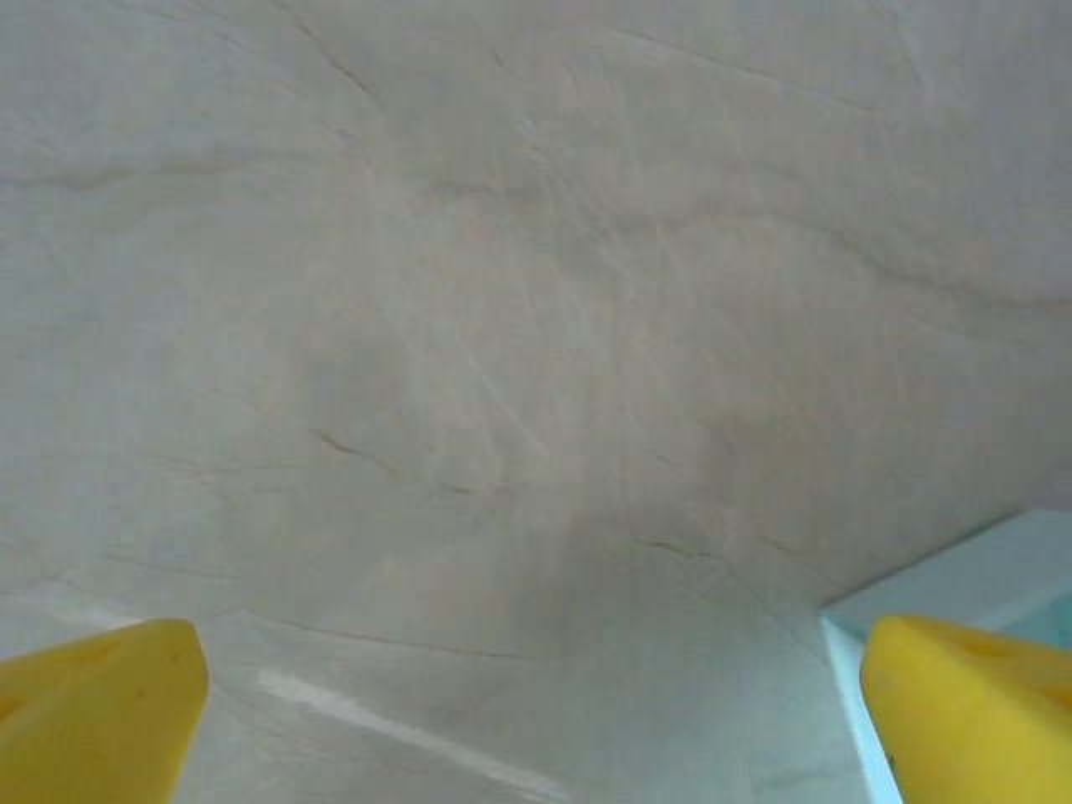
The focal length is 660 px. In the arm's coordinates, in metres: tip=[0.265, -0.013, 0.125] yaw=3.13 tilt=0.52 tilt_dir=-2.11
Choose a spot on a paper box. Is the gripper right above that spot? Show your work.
Paper box: pixel (980, 578)
Going straight down, the gripper lands at: (427, 518)
Gap right in the image ≈ 0.187 m
Gap up in the image ≈ -0.028 m
Image right, in the arm's axes = (cos(yaw), sin(yaw)) = (cos(3.13), sin(3.13)) = (-1.000, 0.012)
Image up, in the arm's axes = (-sin(yaw), cos(yaw)) = (-0.012, -1.000)
Move = gap right * image right + gap up * image up = 0.187 * (-1.000, 0.012) + (-0.028) * (-0.012, -1.000) = (-0.187, 0.030) m
New position = tip + move = (0.265, -0.013) + (-0.187, 0.030) = (0.078, 0.017) m
Distance to move = sqrt((-0.187)^2 + 0.030^2) = 0.189 m
Lined up (within 0.02 m)? 0.189 >= 0.02, so no
